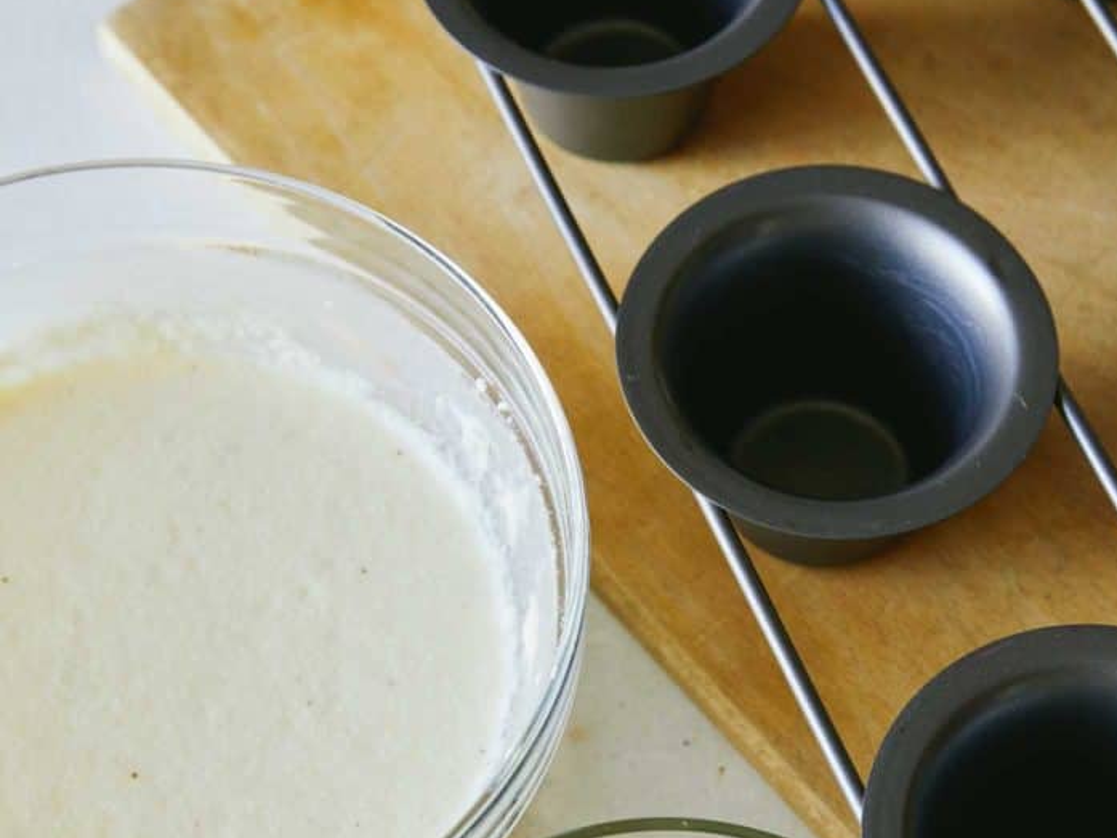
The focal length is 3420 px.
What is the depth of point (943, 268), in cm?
73.0
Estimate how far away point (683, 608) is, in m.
0.75
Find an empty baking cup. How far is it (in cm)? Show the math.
Pixel: (835, 358)
Edges: (619, 330), (1053, 385)
Apparent size = sqrt((1053 - 619)^2 + (385 - 330)^2) = 437 px
Physical size ≈ 9.4 cm
Distance from the camera = focal length * physical size / apparent size = 3420 * 9.4 / 437 = 73.6 cm
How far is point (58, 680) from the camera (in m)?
0.74
